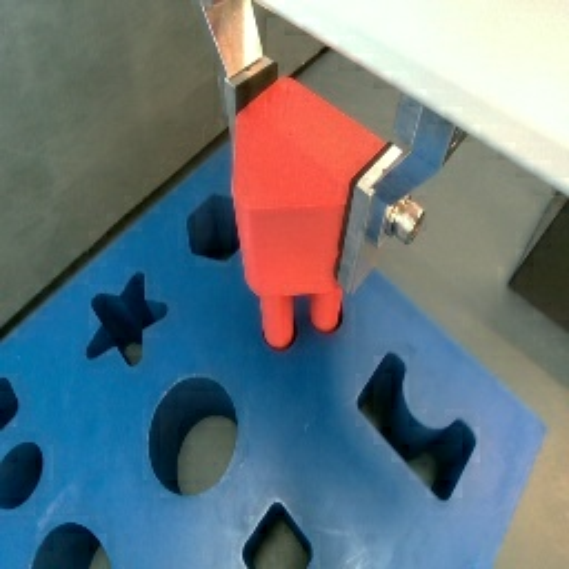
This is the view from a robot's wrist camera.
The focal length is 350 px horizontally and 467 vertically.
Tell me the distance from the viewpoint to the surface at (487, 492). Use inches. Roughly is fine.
6in.

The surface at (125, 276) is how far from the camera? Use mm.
205mm.

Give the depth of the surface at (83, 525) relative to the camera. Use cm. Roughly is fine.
15cm.

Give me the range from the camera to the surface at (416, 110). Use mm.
92mm.

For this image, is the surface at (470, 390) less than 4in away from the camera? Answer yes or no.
No.

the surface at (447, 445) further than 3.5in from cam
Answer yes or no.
Yes.

